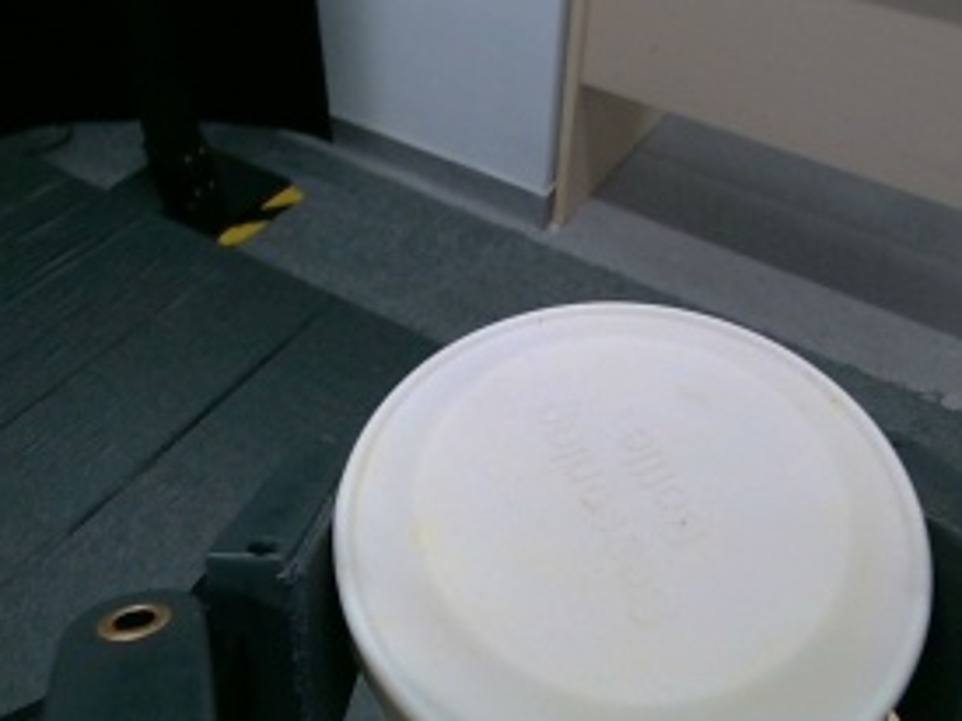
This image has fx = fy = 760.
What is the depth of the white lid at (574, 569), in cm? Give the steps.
Real size ≈ 6.0 cm
Opposite edges: (337, 573), (928, 564)
Size in pixels = √((928 − 337)² + (573 − 564)²) = 591 px
Distance from the camera = focal length × real size / size in pixels = 760 × 6.0 / 591 = 7.7 cm
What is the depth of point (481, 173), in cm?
176.6
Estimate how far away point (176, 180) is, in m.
1.530
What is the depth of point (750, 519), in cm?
8.1
